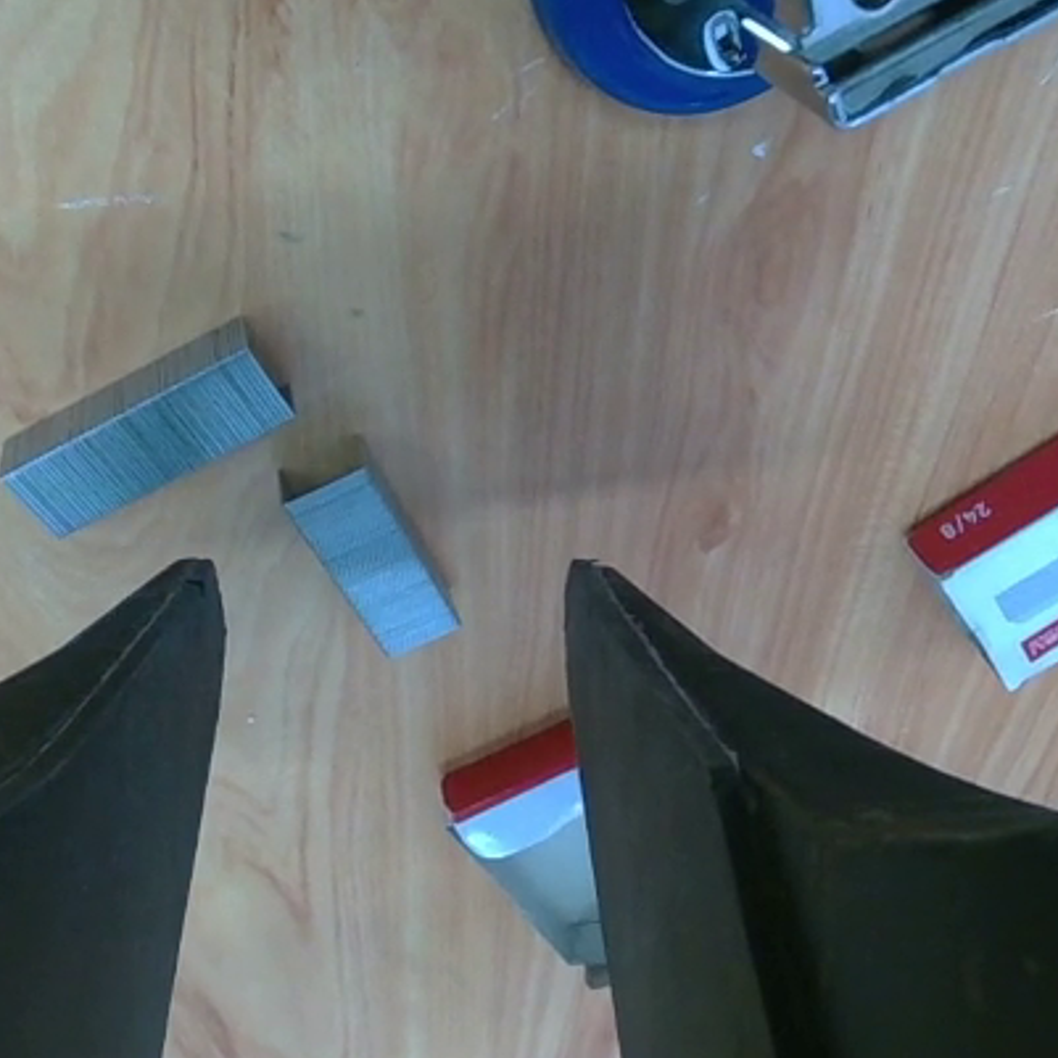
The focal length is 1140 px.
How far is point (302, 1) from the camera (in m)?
0.120
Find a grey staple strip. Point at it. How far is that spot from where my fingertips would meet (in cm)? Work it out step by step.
Where the fingertips would meet: pixel (349, 587), depth ~ 14.9 cm
Grey staple strip: pixel (199, 402), depth ~ 13.9 cm
Forward = object depth - fingertip depth = 13.9 - 14.9 = -1.0 cm
Right of the fingertips ~ -1.8 cm
Down from the fingertips ~ -2.4 cm
Straight-line distance = sqrt(forward**2 + right**2 + down**2) = sqrt((-1.0)**2 + (-1.8)**2 + (-2.4)**2) = 3.2 cm
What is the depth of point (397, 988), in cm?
25.1
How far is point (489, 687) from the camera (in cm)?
19.4
